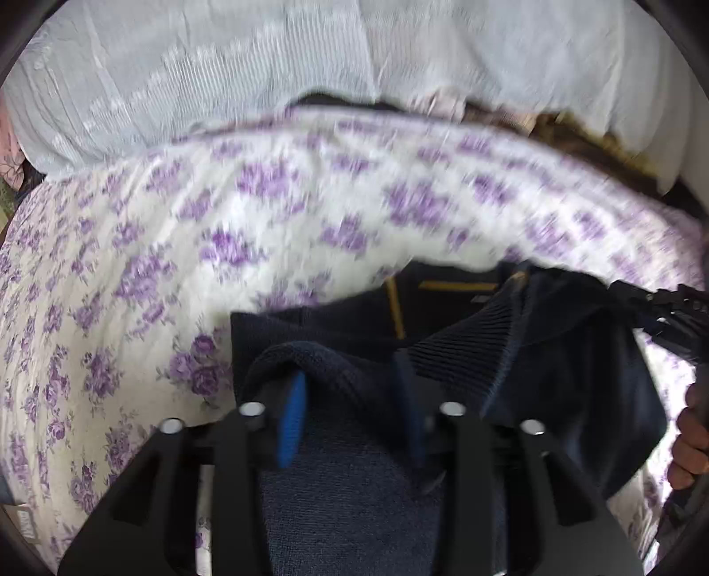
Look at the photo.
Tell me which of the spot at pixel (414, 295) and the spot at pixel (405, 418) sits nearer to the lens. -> the spot at pixel (405, 418)
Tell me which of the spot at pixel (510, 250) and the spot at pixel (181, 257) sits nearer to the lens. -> the spot at pixel (181, 257)
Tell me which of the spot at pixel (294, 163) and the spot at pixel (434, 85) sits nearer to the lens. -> the spot at pixel (294, 163)
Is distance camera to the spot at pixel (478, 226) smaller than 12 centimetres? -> nope
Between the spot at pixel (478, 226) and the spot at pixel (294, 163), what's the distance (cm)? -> 21.0 centimetres
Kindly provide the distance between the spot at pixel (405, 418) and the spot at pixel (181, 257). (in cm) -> 21.7 centimetres
